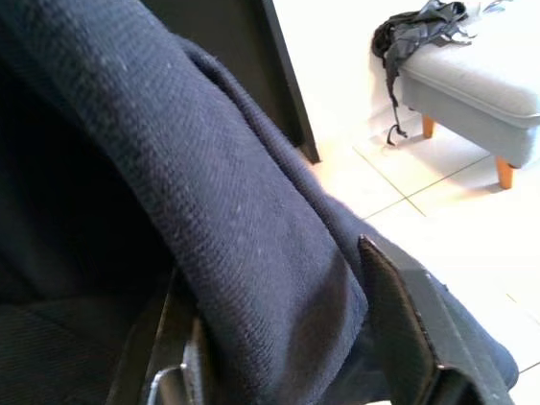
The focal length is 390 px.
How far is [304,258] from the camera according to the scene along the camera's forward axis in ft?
0.328

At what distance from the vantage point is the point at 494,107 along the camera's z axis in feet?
2.947

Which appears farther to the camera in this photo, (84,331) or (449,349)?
(84,331)

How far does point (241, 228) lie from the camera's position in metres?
0.073

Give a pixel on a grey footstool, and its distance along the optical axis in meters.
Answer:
[490,67], 0.916 meters

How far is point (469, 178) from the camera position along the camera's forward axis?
105.2cm

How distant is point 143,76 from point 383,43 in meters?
1.137

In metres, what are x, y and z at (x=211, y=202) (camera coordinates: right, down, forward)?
(-0.010, 0.000, 0.067)

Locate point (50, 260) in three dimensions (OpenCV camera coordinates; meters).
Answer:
(-0.055, 0.015, 0.097)

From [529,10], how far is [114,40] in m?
1.229

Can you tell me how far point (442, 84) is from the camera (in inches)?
37.94

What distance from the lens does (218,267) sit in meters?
0.069

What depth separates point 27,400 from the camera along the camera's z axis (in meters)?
0.096

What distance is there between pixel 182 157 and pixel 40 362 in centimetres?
7.3

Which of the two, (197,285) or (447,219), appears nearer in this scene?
(197,285)

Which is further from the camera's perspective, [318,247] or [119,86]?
[318,247]

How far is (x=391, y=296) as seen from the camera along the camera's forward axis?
85mm
